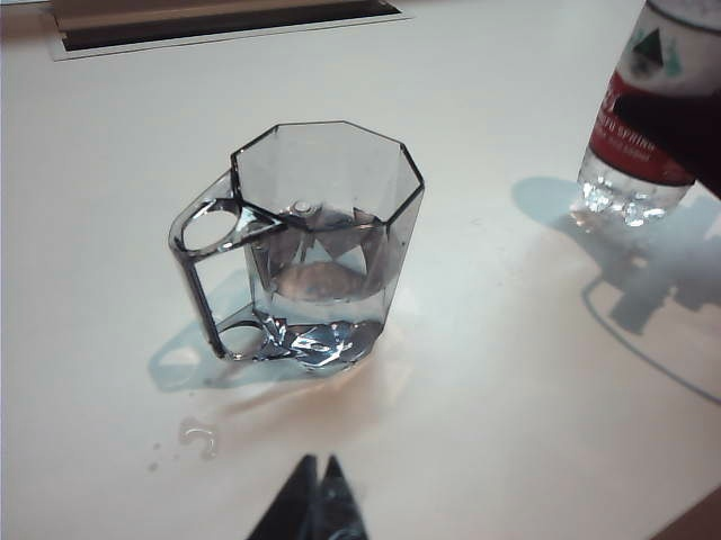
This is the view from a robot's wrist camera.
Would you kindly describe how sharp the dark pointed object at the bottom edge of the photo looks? It looks blurry and out of focus.
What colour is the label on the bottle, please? The lower part of the bottle's label is red.
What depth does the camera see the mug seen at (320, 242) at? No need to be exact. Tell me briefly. Somewhere near 191 millimetres.
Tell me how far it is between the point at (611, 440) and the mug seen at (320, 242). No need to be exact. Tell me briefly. Somewhere around 176 millimetres.
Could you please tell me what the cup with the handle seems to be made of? Clear plastic or glass
